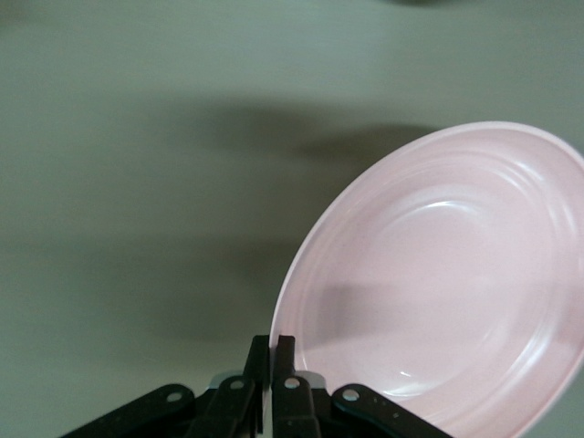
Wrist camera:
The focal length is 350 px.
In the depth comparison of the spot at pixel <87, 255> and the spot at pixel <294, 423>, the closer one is the spot at pixel <294, 423>.
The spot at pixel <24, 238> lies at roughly 28.0 centimeters from the camera.
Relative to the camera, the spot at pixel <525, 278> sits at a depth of 17.2 centimeters.
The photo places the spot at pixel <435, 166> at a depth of 14.3 centimeters.
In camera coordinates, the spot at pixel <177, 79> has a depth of 23.4 centimeters.
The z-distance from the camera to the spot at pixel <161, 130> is 24.7 centimeters.
